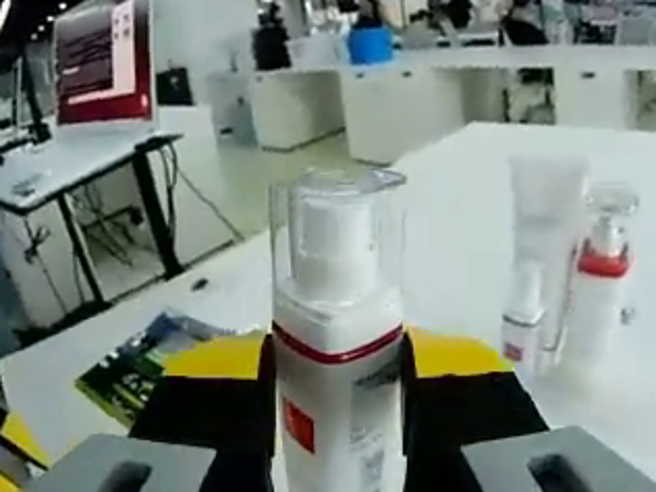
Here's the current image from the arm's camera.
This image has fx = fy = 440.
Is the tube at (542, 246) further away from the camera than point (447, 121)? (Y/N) N
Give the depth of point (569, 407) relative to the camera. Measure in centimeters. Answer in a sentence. Measured from the camera, point (569, 407) is 30.8 centimeters away.
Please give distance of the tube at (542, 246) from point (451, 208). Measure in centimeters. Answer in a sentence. The real-world distance between the tube at (542, 246) and point (451, 208) is approximately 43.4 centimeters.
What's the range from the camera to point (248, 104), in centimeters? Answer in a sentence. Measured from the camera, point (248, 104) is 418.8 centimeters away.
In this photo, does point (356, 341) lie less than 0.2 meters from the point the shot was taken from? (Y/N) Y
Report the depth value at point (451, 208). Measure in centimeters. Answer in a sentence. Measured from the camera, point (451, 208) is 70.1 centimeters away.
